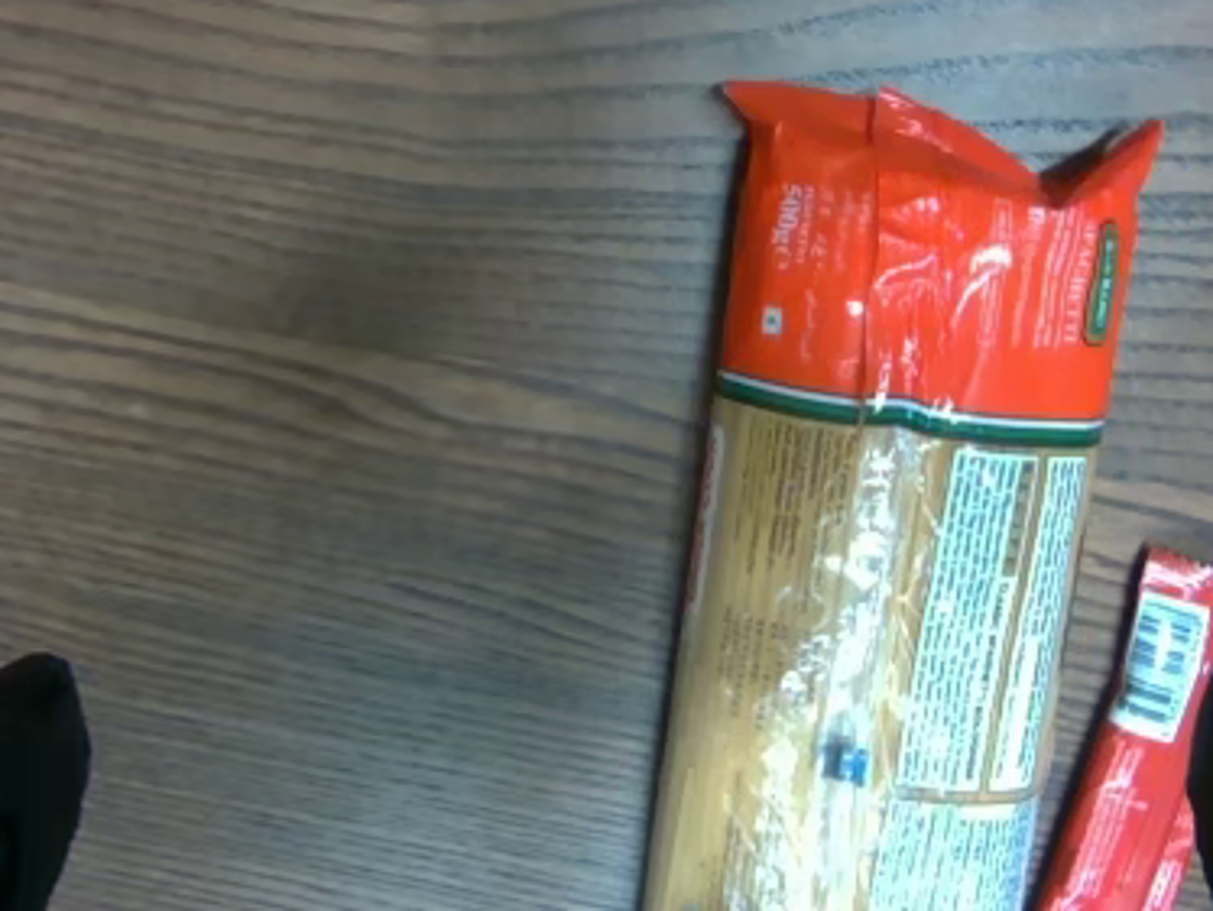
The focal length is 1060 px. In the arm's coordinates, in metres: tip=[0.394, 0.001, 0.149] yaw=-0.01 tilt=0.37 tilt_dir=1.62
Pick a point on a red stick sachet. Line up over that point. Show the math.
Red stick sachet: at (1208, 617)
Where the gripper would land: (637, 428)
Offset right in the picture ≈ 0.132 m
Offset up in the picture ≈ -0.042 m
Picture right, in the arm's axes = (cos(yaw), sin(yaw)) = (cos(-0.01), sin(-0.01)) = (1.000, -0.010)
Picture up, in the arm's axes = (-sin(yaw), cos(yaw)) = (0.010, 1.000)
Move = offset right × picture right + offset up × picture up = 0.132 × (1.000, -0.010) + (-0.042) × (0.010, 1.000) = (0.132, -0.043) m
Goal = tip + move = (0.394, 0.001) + (0.132, -0.043) = (0.526, -0.042) m
Length of the move = √(0.132² + (-0.043)²) = 0.139 m
Already lined up (within 0.02 m)? 0.139 ≥ 0.02, so no
